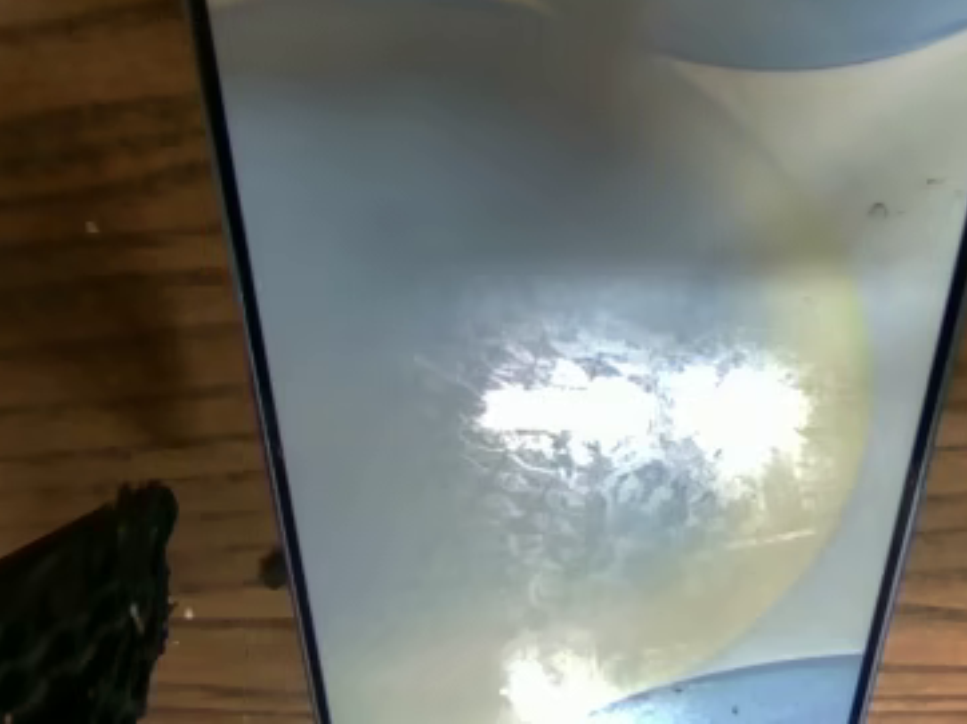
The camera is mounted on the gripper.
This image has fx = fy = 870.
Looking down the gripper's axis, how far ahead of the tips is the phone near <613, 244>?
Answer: Estimated 0.7 centimetres.
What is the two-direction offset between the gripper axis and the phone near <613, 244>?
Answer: Move the gripper 0.3 centimetres to the right and 3.4 centimetres up.
